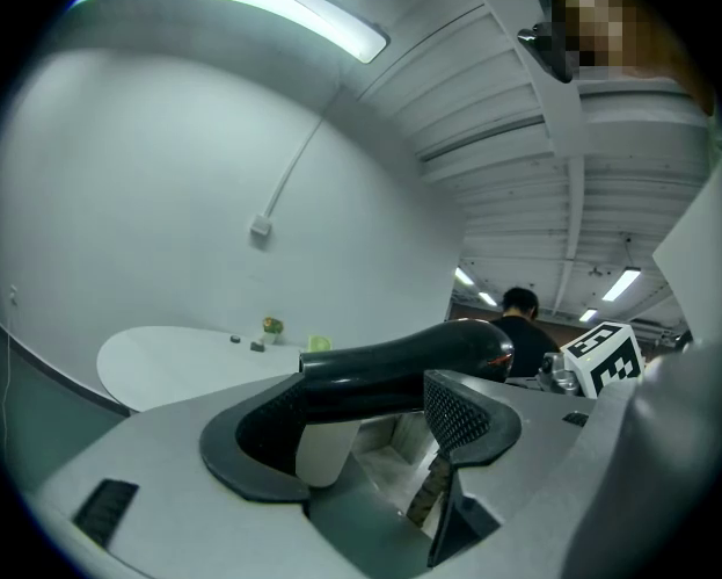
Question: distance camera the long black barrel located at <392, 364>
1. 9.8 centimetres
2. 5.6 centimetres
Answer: 1.

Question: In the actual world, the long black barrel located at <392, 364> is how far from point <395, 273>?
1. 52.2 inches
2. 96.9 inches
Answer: 1.

